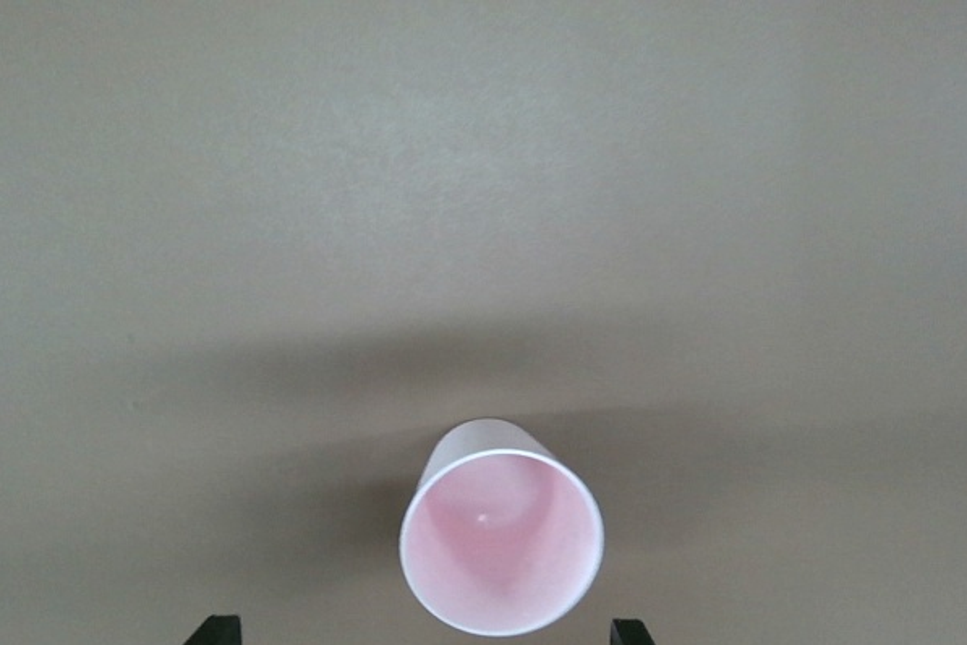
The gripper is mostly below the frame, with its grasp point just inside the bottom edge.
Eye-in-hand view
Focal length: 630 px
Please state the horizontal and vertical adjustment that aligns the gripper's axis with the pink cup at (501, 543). Go 2.6 centimetres right and 2.1 centimetres down.
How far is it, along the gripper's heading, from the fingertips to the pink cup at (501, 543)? 13.6 centimetres in the pointing direction.
